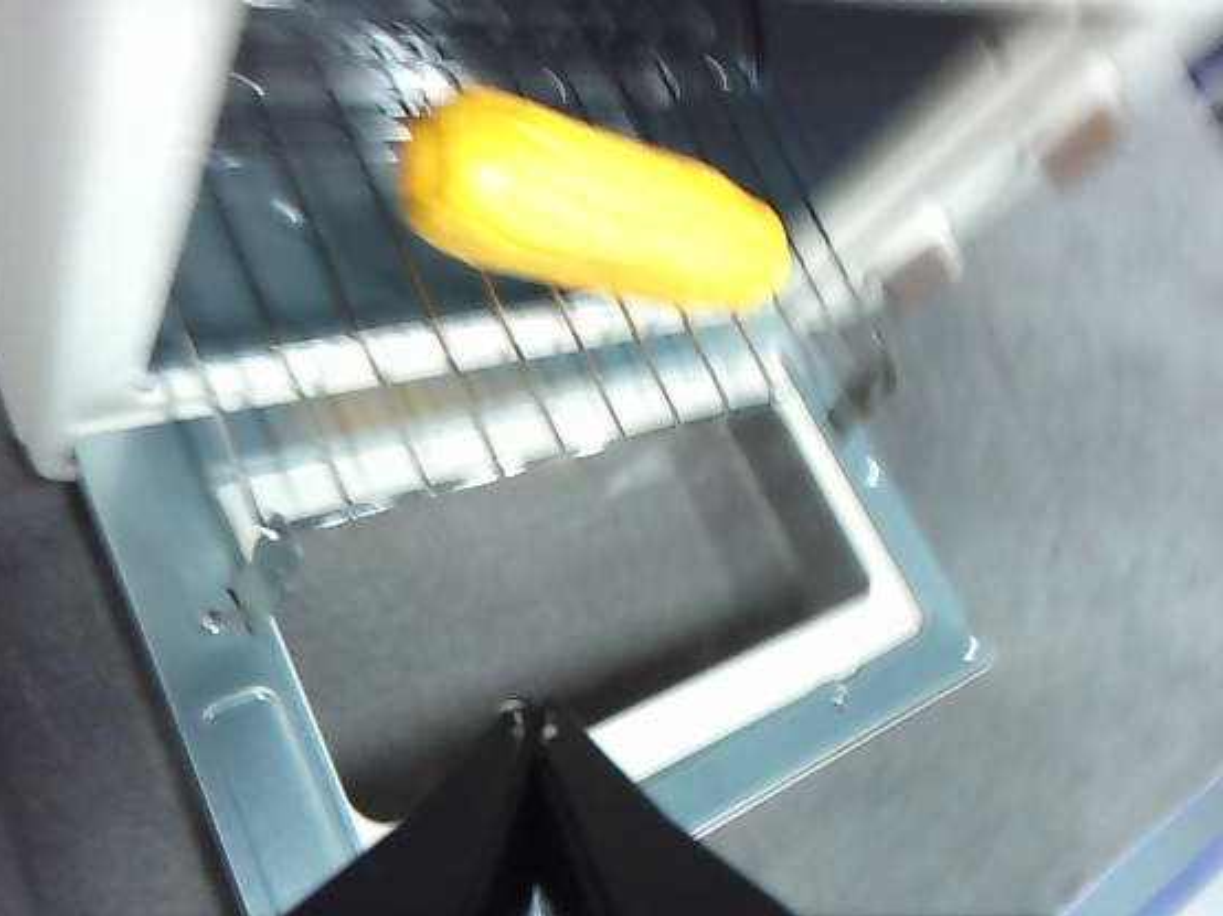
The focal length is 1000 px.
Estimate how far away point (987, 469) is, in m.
0.507
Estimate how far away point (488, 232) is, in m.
0.261
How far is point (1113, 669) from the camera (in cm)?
48.9
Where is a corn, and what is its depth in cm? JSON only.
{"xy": [544, 197], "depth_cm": 26.1}
